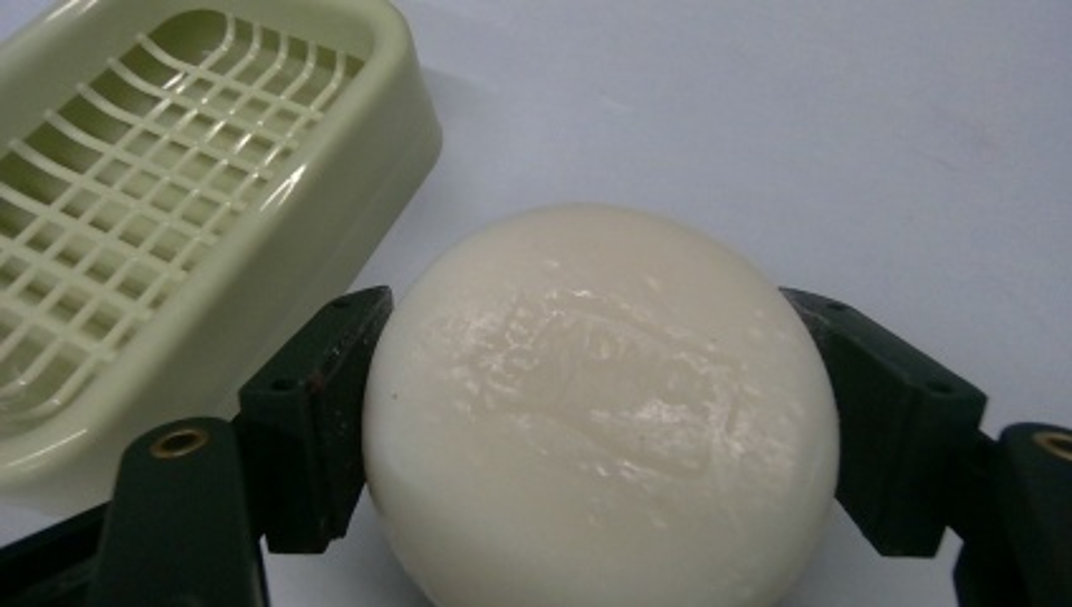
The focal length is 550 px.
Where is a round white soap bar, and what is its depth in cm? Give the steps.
Pixel: (600, 421)
Edge pixels: (365, 405), (833, 405)
Size in pixels = 833 - 365 = 468 px
True size ~ 5.9 cm
Depth = focal length * true size / size in pixels = 550 * 5.9 / 468 = 6.9 cm
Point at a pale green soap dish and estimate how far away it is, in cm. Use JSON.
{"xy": [221, 130], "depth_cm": 13.2}
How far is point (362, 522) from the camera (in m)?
0.104
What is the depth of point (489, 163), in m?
0.146
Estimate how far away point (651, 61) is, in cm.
16.2
